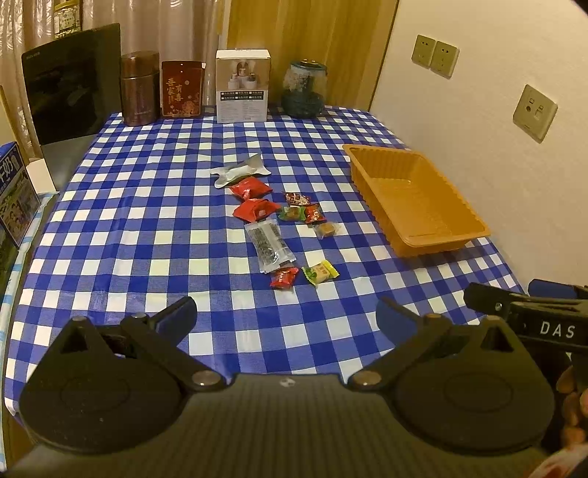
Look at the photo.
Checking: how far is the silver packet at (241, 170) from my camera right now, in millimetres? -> 493mm
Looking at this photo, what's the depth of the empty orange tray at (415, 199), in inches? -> 21.1in
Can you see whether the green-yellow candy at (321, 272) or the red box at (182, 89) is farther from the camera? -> the red box
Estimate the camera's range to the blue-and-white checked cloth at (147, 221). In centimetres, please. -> 39.3cm
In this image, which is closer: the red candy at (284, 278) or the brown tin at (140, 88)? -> the red candy
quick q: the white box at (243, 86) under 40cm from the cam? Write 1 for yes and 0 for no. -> 0
